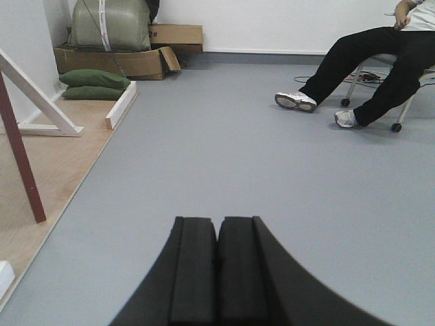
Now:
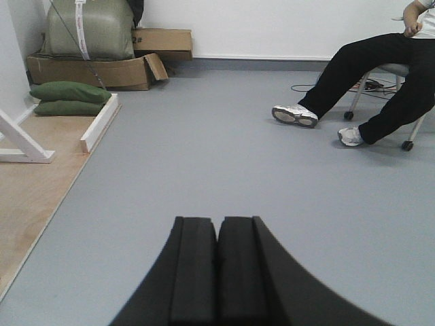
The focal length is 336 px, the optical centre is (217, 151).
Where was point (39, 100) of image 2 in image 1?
[67, 86]
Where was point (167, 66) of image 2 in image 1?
[180, 59]
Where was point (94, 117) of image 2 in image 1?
[115, 101]
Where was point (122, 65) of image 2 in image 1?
[139, 56]
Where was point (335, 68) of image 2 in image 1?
[332, 59]
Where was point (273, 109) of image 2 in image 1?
[276, 96]
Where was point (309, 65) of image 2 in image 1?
[310, 59]
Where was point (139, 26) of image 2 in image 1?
[155, 21]
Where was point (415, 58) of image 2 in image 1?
[402, 47]
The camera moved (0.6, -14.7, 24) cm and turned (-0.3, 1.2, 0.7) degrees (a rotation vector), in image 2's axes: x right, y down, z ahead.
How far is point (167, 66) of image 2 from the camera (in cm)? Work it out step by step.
Match in image 1: (180, 59)
Lens distortion: small
With the camera's turn undone = (180, 59) rotated by (0.3, -1.2, -0.7) degrees = (172, 57)
Parallax in y = 57 - 66 = -9 px, too small to triangulate
Estimated depth ≈ 304.2 cm
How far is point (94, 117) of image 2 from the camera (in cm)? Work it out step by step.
Match in image 1: (115, 101)
Lens distortion: small
With the camera's turn undone = (115, 101) rotated by (0.3, -1.2, -0.7) degrees = (107, 100)
Parallax in y = 100 - 117 = -17 px
Pixels from centre = 100 - 151 = -51 px
Depth = (focal length × move down - pixels from centre × move ahead) / parallax = (336 × (-14.7) - (-51) × 24) / (-17) = (-4939.2 - (-1224)) / (-17) = -3715.2 / (-17) = 218.5 cm
